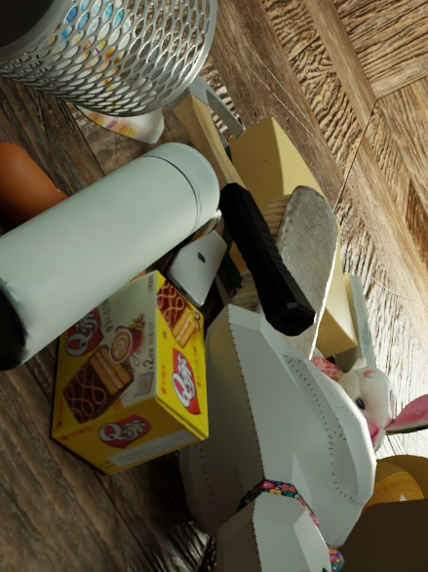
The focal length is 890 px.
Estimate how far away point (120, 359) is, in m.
0.560
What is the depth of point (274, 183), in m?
1.018
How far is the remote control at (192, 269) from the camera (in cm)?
86.6
